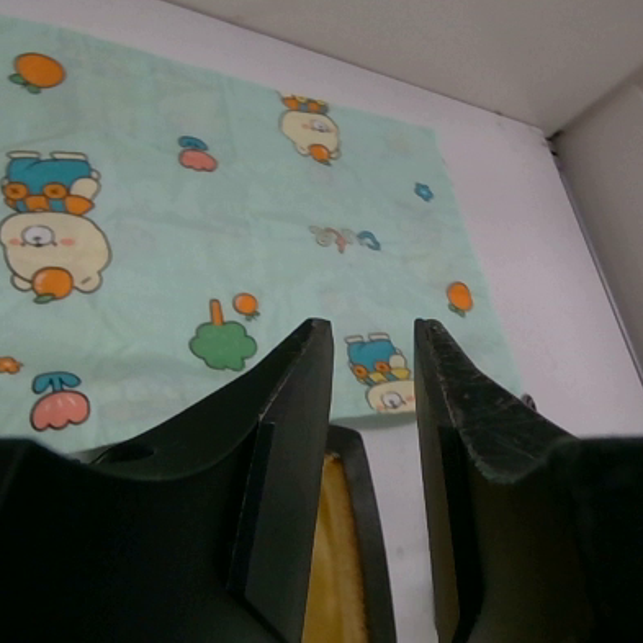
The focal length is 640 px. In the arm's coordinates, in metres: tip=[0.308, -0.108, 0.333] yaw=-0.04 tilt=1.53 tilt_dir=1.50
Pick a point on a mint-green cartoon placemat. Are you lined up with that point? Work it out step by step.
Mint-green cartoon placemat: pixel (107, 221)
Spot straight below the gripper: (43, 556)
Offset right in the picture ≈ -0.024 m (as if seen from straight overhead; perspective puts the point's pixel right of the landing spot)
Offset up in the picture ≈ 0.227 m
Picture right, in the arm's axes = (cos(yaw), sin(yaw)) = (cos(-0.04), sin(-0.04)) = (0.999, -0.040)
Picture up, in the arm's axes = (-sin(yaw), cos(yaw)) = (0.040, 0.999)
Move = offset right · picture right + offset up · picture up = -0.024 · (0.999, -0.040) + 0.227 · (0.040, 0.999) = (-0.015, 0.228) m
Goal = tip + move = (0.308, -0.108) + (-0.015, 0.228) = (0.293, 0.120) m
Length of the move = √((-0.015)² + 0.228²) = 0.228 m
Lined up (within 0.02 m)? 0.228 ≥ 0.02, so no
